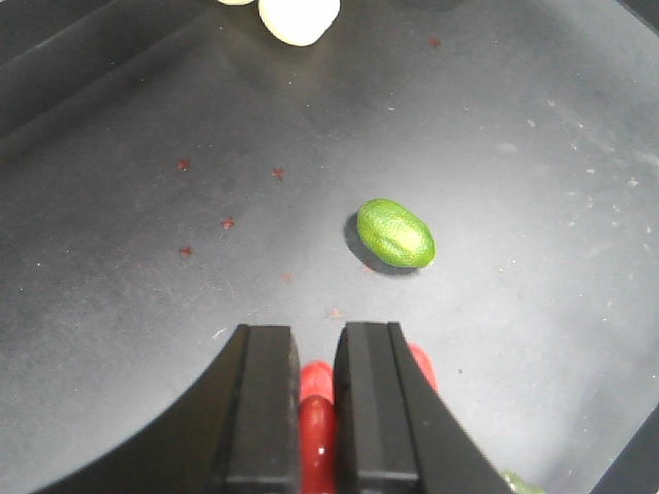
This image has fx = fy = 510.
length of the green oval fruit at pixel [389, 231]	3.2 inches
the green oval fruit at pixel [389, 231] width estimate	2.0 inches
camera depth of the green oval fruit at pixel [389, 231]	18.3 inches
